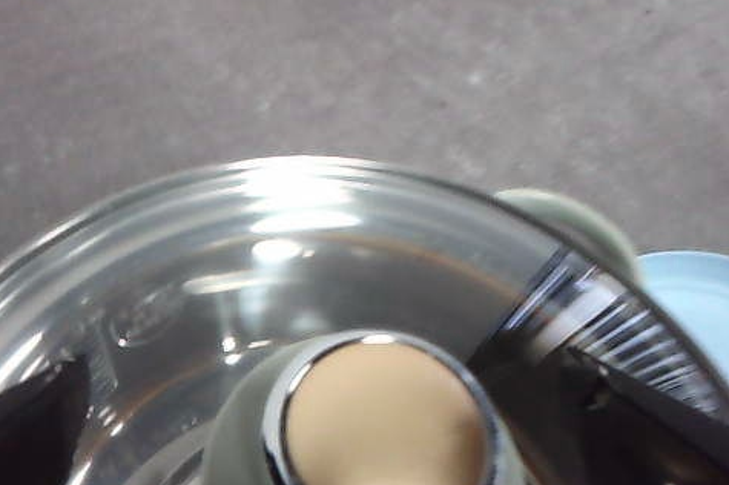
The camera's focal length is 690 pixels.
Query: Tell me whether the lid at pixel (200,270) is left or right of the end effector. Reply in plain English.
Result: Left, judging by the image.
Query: How far away along the pointing direction is the lid at pixel (200,270) from the gripper fingertips? (Unit: centimeters) Reply in plain English.
Result: 9.5 cm.
